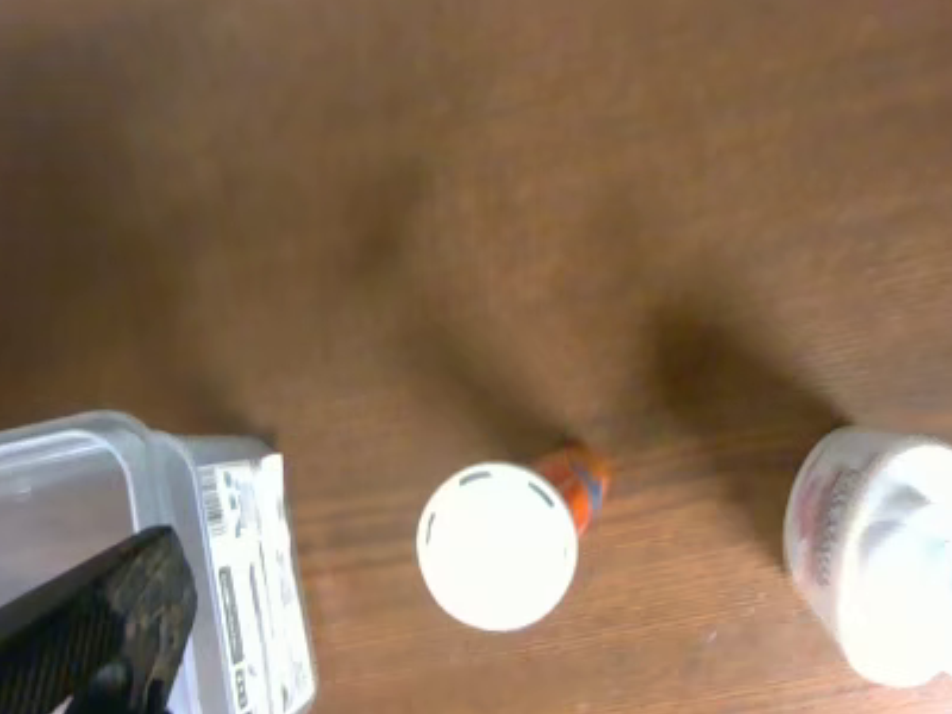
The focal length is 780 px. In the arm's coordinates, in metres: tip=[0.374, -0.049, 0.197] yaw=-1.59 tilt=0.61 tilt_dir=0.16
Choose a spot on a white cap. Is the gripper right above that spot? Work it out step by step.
White cap: at (498, 541)
Going straight down, the gripper lands at: (627, 470)
Gap right in the picture ≈ -0.022 m
Gap up in the picture ≈ -0.007 m
Picture right, in the arm's axes = (cos(yaw), sin(yaw)) = (cos(-1.59), sin(-1.59)) = (-0.019, -1.000)
Picture up, in the arm's axes = (-sin(yaw), cos(yaw)) = (1.000, -0.019)
Move = gap right × picture right + gap up × picture up = -0.022 × (-0.019, -1.000) + (-0.007) × (1.000, -0.019) = (-0.007, 0.022) m
New position = tip + move = (0.374, -0.049) + (-0.007, 0.022) = (0.367, -0.027) m
Distance to move = √((-0.007)² + 0.022²) = 0.023 m
Lined up (within 0.02 m)? 0.023 ≥ 0.02, so no
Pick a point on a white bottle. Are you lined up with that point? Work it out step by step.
White bottle: at (888, 520)
Going straight down, the gripper lands at: (627, 470)
Gap right in the picture ≈ 0.067 m
Gap up in the picture ≈ -0.006 m
Picture right, in the arm's axes = (cos(yaw), sin(yaw)) = (cos(-1.59), sin(-1.59)) = (-0.019, -1.000)
Picture up, in the arm's axes = (-sin(yaw), cos(yaw)) = (1.000, -0.019)
Move = gap right × picture right + gap up × picture up = 0.067 × (-0.019, -1.000) + (-0.006) × (1.000, -0.019) = (-0.007, -0.067) m
New position = tip + move = (0.374, -0.049) + (-0.007, -0.067) = (0.367, -0.116) m
Distance to move = √((-0.007)² + (-0.067)²) = 0.067 m
Lined up (within 0.02 m)? 0.067 ≥ 0.02, so no
